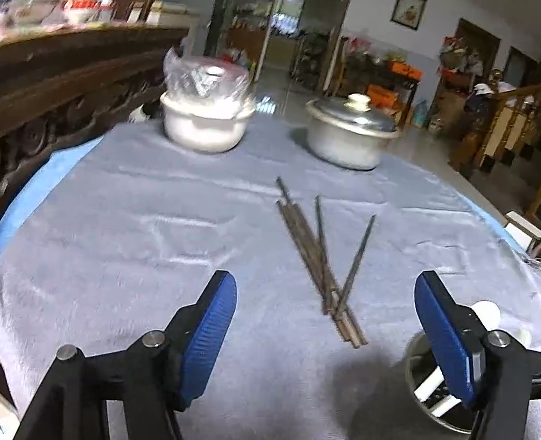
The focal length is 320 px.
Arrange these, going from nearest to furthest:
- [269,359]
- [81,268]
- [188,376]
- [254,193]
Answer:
[188,376] < [269,359] < [81,268] < [254,193]

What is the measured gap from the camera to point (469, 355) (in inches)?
2.48

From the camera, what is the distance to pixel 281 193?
0.498 metres

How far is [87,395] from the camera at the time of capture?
6.4 centimetres

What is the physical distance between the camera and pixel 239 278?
328 mm

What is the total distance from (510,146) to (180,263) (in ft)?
12.171

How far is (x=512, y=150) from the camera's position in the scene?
2.722 m

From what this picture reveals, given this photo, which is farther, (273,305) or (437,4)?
(437,4)

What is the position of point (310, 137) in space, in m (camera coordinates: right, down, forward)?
(0.084, -0.177, 0.660)

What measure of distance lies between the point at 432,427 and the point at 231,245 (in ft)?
0.934

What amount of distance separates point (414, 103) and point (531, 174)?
8.477 feet

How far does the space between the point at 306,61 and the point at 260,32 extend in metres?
0.926

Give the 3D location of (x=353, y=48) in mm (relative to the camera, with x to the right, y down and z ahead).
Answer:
(1134, -2479, 4008)

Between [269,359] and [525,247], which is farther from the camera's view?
[525,247]

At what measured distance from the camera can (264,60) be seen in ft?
15.452

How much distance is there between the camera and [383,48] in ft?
13.285

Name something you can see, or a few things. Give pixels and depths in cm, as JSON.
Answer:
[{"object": "metal holder", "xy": [378, 434], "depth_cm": 16.2}]

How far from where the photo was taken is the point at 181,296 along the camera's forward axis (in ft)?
0.950
